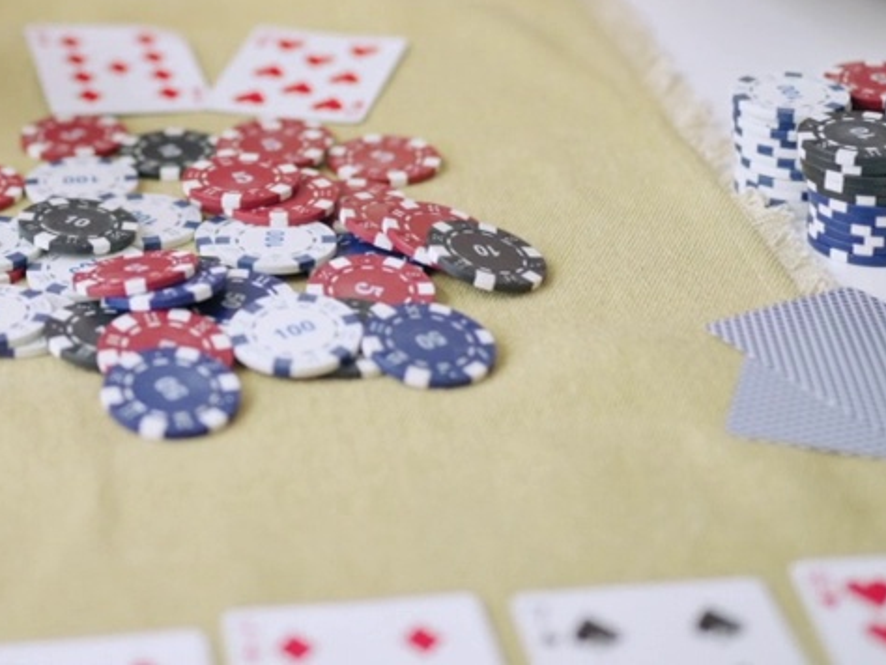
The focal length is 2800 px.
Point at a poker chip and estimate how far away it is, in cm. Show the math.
Position in the image: (268, 247)
Opposite edges: (200, 245), (333, 249)
Size in the image = √((333 - 200)² + (249 - 245)²) = 133 px
Physical size ≈ 3.7 cm
Depth = focal length · physical size / size in the image = 2800 · 3.7 / 133 = 77.9 cm
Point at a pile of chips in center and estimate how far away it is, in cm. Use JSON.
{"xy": [217, 266], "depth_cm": 77.6}
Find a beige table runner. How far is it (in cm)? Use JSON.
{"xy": [79, 505], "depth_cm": 67.7}
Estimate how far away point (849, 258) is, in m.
0.788
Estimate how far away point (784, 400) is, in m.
0.715
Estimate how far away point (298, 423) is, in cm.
70.8
